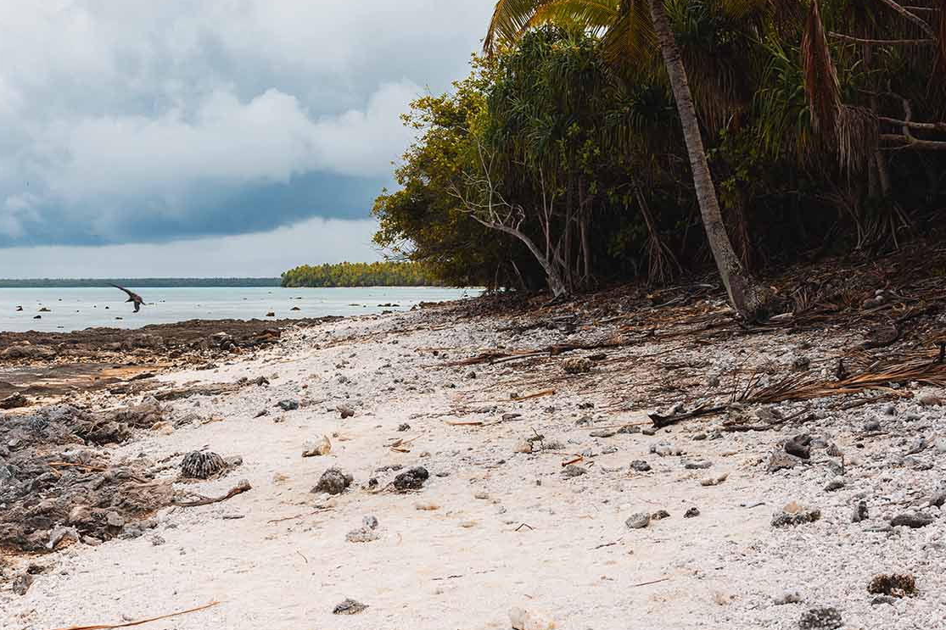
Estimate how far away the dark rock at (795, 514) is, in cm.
451.6
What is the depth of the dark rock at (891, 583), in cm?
360.4
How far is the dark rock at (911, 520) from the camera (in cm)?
417.4
